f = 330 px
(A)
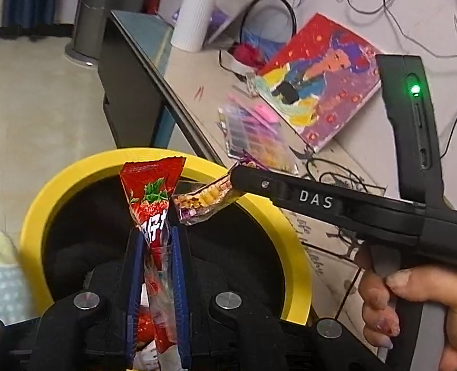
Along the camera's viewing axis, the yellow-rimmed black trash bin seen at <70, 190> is twenty-nine centimetres out.
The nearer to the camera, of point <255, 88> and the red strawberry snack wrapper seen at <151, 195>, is the red strawberry snack wrapper seen at <151, 195>.
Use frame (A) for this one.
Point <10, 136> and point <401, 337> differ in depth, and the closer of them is point <401, 337>.
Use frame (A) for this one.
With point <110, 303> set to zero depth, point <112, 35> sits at ninety-six centimetres.
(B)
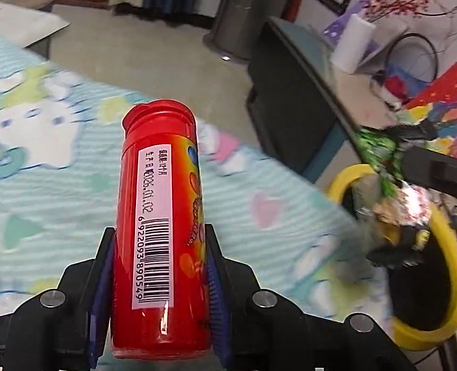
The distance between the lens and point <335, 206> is twenty-seven centimetres.
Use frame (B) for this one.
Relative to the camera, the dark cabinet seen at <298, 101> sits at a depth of one hundred one centimetres.
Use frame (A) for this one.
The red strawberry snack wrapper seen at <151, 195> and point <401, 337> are seventeen centimetres apart.
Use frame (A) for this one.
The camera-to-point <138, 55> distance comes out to eighty-four centimetres.
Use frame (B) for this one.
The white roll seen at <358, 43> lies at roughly ninety-five centimetres from the camera.
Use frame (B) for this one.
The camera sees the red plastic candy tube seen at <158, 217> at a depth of ten centimetres.
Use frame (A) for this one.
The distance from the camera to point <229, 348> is seven centimetres.
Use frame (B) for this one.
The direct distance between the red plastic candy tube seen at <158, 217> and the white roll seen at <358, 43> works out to one hundred eight centimetres.
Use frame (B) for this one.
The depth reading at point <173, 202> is ten centimetres.
